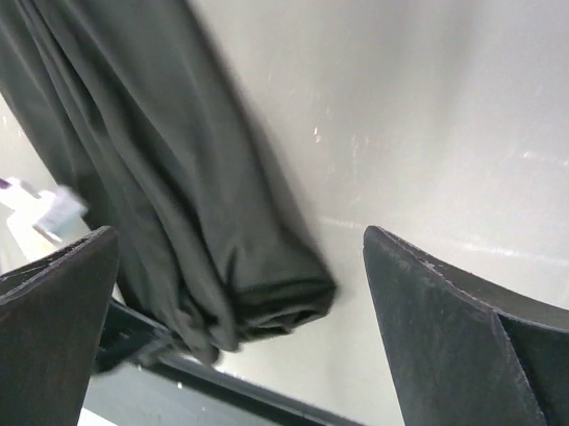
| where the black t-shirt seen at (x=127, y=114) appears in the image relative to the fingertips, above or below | above |
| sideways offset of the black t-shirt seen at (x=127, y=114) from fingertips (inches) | left by 3.6 |
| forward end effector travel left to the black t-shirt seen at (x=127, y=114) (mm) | 161 |
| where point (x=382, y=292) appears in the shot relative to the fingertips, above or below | below |
